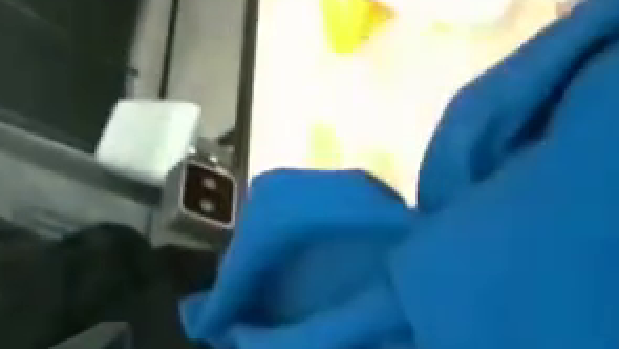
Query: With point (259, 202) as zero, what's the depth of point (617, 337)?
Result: -13.2 centimetres
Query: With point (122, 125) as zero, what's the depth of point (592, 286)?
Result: -75.9 centimetres
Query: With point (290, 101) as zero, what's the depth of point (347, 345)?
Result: -28.6 centimetres
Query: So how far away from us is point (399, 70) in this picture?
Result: 42.8 centimetres
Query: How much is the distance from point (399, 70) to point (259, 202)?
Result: 18.5 centimetres
